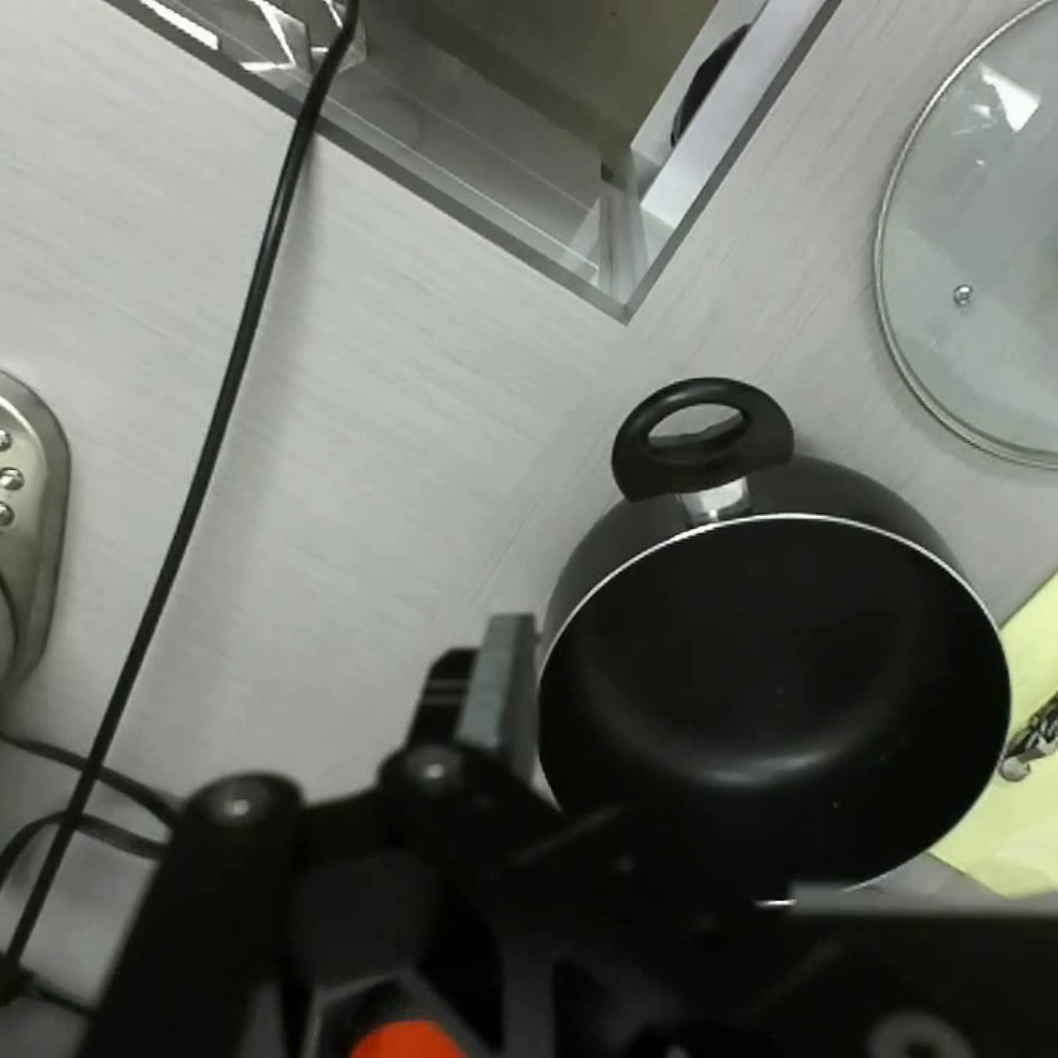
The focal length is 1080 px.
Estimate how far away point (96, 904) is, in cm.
75.8
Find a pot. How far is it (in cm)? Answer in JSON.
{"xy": [775, 695], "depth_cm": 65.9}
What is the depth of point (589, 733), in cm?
63.8
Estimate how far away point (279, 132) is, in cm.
52.7
